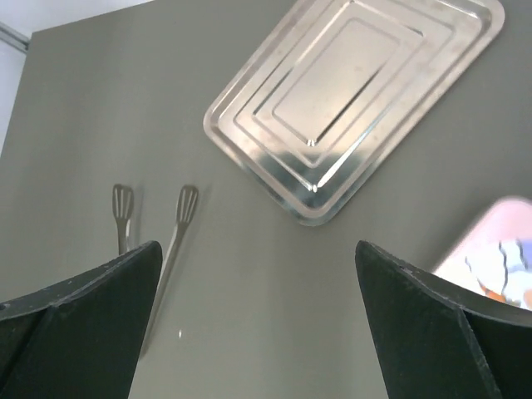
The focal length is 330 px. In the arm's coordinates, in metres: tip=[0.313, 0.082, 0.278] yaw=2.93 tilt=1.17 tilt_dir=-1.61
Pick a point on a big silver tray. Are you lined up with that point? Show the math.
Big silver tray: at (342, 79)
Going straight down, the gripper lands at: (346, 273)
Offset right in the image ≈ 0.013 m
Offset up in the image ≈ 0.258 m
Image right, in the arm's axes = (cos(yaw), sin(yaw)) = (cos(2.93), sin(2.93)) = (-0.978, 0.210)
Image up, in the arm's axes = (-sin(yaw), cos(yaw)) = (-0.210, -0.978)
Move = offset right × image right + offset up × image up = 0.013 × (-0.978, 0.210) + 0.258 × (-0.210, -0.978) = (-0.067, -0.250) m
Target = tip + move = (0.313, 0.082) + (-0.067, -0.250) = (0.246, -0.168) m
Length of the move = √((-0.067)² + (-0.250)²) = 0.259 m
Lined up (within 0.02 m)? 0.259 ≥ 0.02, so no
